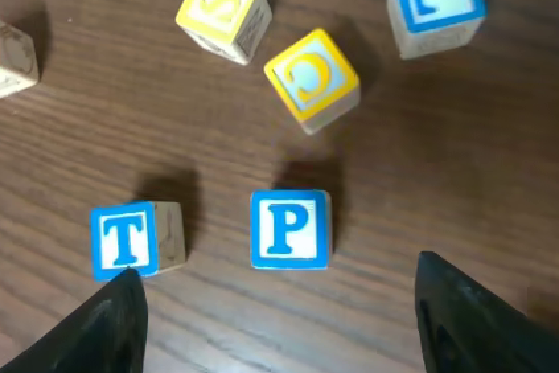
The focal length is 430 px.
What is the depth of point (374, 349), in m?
0.181
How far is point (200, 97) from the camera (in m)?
0.216
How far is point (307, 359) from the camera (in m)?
0.186
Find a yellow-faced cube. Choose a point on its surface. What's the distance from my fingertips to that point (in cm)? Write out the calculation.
Where the fingertips would meet: pixel (265, 299), depth ≈ 9.5 cm
Yellow-faced cube: pixel (311, 72), depth ≈ 17.5 cm
Forward = object depth - fingertip depth = 17.5 - 9.5 = 8.0 cm
Right of the fingertips ≈ 1.8 cm
Down from the fingertips ≈ -6.3 cm
Distance = √(forward² + right² + down²) = √(8.0² + 1.8² + (-6.3)²) = 10.3 cm
